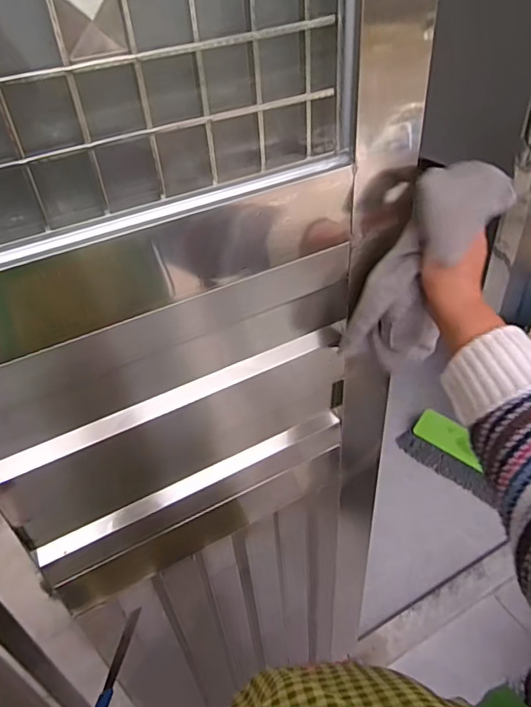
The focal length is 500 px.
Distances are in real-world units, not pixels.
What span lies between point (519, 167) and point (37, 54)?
156.1cm

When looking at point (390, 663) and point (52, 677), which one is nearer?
point (52, 677)

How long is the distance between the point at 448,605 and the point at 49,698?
1043 millimetres

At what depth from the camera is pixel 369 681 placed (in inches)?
11.98

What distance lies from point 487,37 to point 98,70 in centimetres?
143.1

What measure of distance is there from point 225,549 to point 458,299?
455 mm

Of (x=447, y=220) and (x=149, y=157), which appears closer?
(x=149, y=157)

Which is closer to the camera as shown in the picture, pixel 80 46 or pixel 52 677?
pixel 80 46

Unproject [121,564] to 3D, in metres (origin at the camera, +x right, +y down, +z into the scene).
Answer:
(-0.288, 0.421, 0.984)

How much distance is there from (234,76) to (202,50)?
0.102 ft

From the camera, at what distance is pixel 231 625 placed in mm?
818

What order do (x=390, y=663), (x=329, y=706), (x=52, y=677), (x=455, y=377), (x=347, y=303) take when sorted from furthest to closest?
(x=390, y=663) > (x=52, y=677) > (x=347, y=303) > (x=455, y=377) > (x=329, y=706)

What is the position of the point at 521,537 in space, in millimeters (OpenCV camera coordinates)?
(188, 135, 374)

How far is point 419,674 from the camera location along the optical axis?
122.9 cm

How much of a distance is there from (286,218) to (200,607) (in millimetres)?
565

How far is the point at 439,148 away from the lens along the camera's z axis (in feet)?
5.05

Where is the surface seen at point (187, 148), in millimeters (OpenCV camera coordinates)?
(-61, -159, 378)

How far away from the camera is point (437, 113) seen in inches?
58.58

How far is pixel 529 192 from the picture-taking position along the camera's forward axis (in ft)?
5.04

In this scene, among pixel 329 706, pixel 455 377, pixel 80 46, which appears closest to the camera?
pixel 329 706

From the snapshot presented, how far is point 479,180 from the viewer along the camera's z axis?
18.27 inches

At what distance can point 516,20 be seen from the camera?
1316mm

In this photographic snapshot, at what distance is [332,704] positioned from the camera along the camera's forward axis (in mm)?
254
